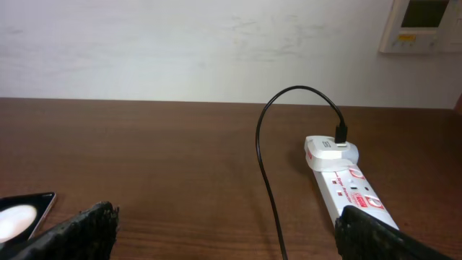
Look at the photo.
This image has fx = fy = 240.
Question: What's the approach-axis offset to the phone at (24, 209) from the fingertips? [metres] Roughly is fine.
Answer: The phone at (24, 209) is 0.16 metres ahead.

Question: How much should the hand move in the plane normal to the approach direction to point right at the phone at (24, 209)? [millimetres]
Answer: Go 264 millimetres left and 146 millimetres down.

